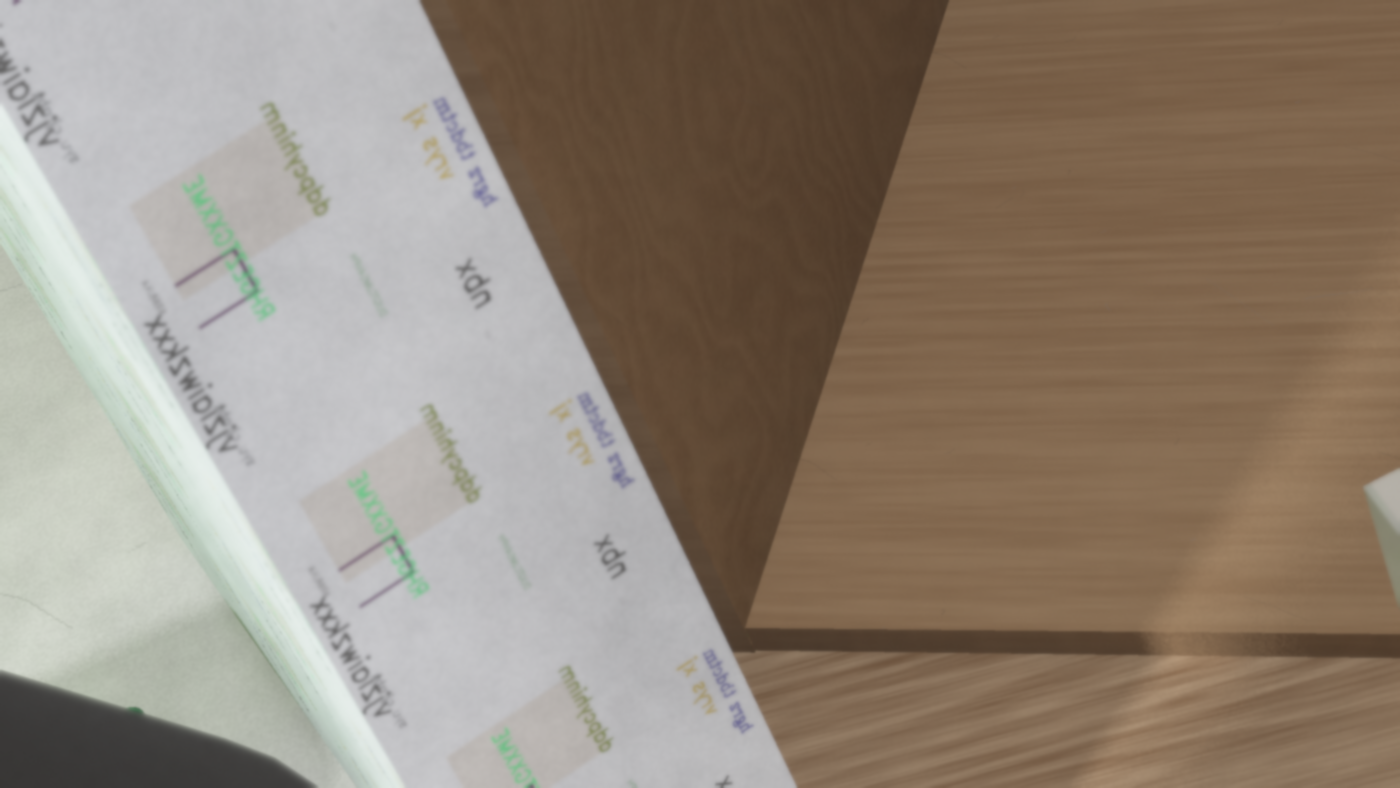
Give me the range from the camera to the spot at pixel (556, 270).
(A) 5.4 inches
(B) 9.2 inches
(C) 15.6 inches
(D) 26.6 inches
(D)
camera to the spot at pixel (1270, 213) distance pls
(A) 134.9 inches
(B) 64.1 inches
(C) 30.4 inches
(C)
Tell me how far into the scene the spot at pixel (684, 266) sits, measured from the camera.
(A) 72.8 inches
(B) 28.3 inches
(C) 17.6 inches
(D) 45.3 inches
(B)
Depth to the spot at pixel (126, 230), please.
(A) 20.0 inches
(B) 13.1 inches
(A)
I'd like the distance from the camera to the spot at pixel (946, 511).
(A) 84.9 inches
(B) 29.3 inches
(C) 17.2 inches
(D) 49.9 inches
(B)
